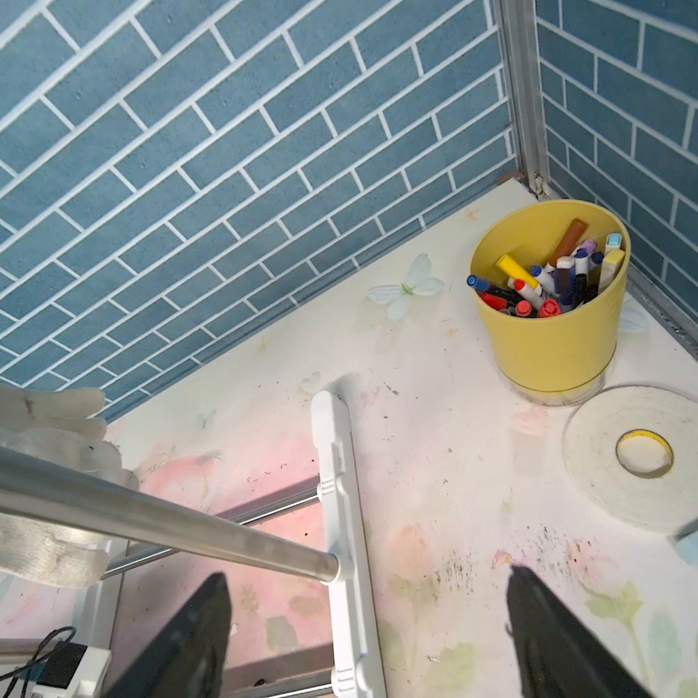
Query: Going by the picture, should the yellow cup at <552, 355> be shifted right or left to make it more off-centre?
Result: right
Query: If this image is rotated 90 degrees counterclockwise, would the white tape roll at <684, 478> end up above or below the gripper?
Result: above
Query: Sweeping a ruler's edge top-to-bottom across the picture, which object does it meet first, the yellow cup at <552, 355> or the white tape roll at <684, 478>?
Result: the yellow cup
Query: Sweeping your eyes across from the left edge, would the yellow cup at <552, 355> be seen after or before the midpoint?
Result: after
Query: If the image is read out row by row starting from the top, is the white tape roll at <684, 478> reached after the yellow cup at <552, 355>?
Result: yes
